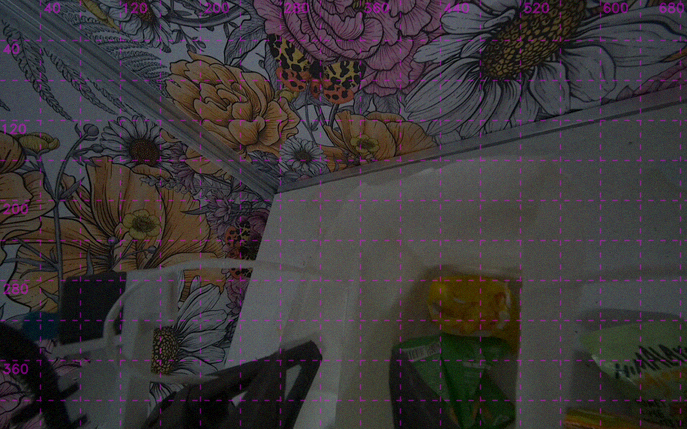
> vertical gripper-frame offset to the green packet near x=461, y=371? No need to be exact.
down: 0.16 m
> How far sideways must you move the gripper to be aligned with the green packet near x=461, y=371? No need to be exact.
right: 0.14 m
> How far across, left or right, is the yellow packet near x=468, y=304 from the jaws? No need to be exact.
right: 0.15 m
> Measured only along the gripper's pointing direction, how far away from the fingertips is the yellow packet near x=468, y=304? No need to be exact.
around 0.14 m
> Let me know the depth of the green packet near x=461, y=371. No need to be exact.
around 0.26 m
